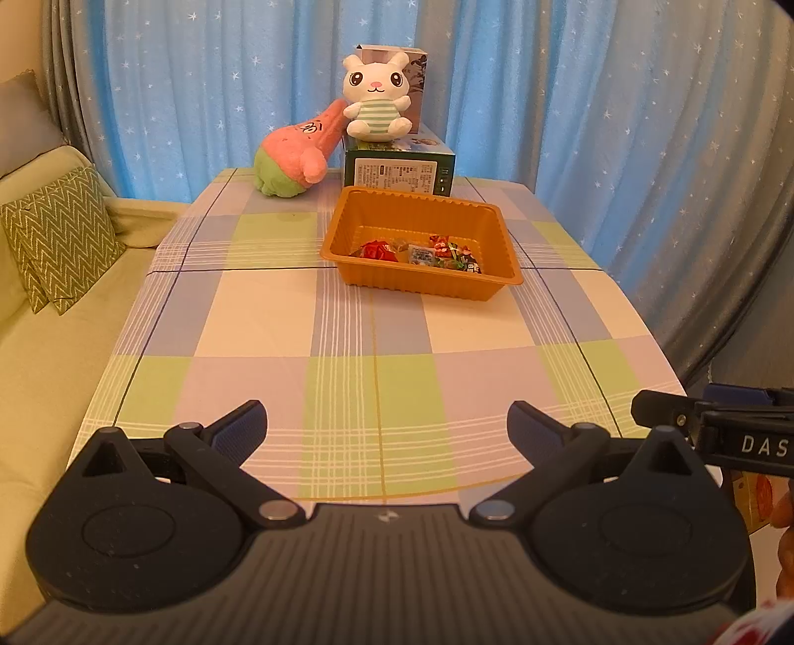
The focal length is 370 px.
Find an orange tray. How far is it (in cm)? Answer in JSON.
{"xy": [348, 233], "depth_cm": 57.5}
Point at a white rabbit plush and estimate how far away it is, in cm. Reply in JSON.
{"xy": [375, 102], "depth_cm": 59.1}
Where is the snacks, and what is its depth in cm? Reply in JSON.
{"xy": [422, 252], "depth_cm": 56.2}
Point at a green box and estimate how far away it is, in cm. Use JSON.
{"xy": [397, 174], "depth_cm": 64.8}
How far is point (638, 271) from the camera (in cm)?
107.7
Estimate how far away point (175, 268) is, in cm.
52.2
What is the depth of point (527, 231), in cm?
70.4
